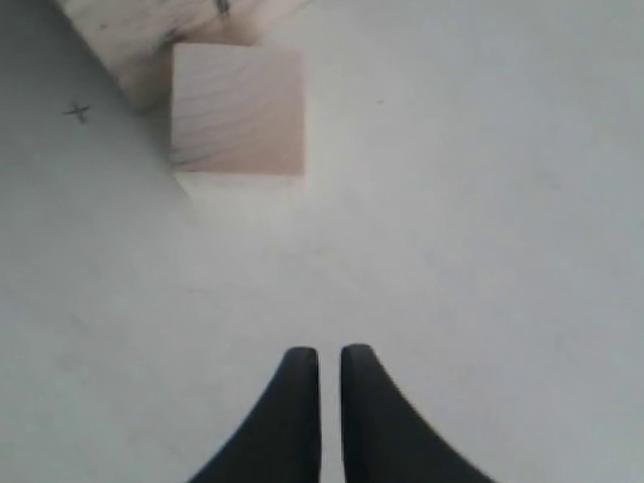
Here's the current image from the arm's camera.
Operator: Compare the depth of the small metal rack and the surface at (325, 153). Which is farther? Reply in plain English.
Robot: I can't see the small metal rack here.
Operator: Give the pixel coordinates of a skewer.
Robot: I can't see the skewer here.
Operator: Point to a small block, then give the depth in mm.
Robot: (239, 107), 171 millimeters
Operator: Does this frame include the table?
Robot: Yes.
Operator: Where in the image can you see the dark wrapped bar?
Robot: I don't see the dark wrapped bar anywhere in the frame.
Operator: Depth estimate for the tiny dark cross, please. Give it in mm. Reply in plain English.
Robot: About 207 millimeters.
